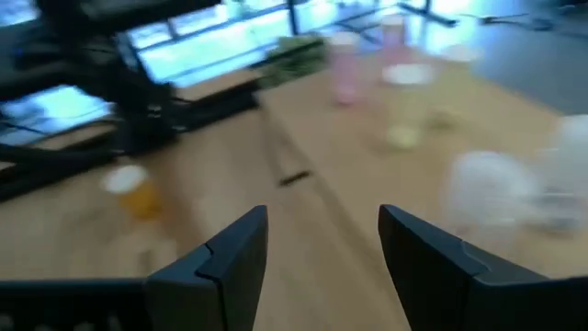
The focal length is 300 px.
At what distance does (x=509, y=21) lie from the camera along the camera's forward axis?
2.496 m

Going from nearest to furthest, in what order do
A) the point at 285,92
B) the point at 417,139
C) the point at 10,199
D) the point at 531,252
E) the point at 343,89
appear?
the point at 531,252 < the point at 417,139 < the point at 343,89 < the point at 285,92 < the point at 10,199

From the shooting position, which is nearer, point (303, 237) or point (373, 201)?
point (373, 201)

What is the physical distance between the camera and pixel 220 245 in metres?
0.073

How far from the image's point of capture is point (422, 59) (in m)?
0.325

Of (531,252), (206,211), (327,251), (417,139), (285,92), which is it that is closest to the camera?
(531,252)

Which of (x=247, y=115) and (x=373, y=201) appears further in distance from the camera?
(x=247, y=115)

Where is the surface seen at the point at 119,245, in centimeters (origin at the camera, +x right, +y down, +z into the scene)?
(-23.4, 10.3, 38.4)

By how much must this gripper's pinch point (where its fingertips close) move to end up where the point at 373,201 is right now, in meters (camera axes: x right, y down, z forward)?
(0.040, 0.006, 0.092)

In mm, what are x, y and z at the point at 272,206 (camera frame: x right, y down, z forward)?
(-36, 54, 395)

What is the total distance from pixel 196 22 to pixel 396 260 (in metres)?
3.829

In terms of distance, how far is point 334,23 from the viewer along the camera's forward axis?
2932mm

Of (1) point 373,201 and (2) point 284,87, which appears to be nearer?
(1) point 373,201

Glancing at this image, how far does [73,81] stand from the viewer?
0.431m

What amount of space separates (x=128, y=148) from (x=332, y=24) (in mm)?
2853

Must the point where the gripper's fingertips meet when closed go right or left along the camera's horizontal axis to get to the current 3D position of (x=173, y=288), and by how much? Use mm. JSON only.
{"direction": "left", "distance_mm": 28}

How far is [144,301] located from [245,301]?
0.150 ft

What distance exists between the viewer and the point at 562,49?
208.9 cm

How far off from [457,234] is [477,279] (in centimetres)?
13.4

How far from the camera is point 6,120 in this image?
2.096 ft

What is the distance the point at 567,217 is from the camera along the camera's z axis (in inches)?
6.51

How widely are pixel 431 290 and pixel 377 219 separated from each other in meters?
0.121

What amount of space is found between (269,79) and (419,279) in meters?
0.404

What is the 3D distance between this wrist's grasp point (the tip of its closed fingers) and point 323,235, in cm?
25.4

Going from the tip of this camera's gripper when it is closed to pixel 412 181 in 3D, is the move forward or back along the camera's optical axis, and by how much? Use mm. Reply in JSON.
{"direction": "forward", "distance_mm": 100}

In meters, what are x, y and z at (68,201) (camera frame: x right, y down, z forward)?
(-0.357, 0.055, 0.454)

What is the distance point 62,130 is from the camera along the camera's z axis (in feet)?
1.926
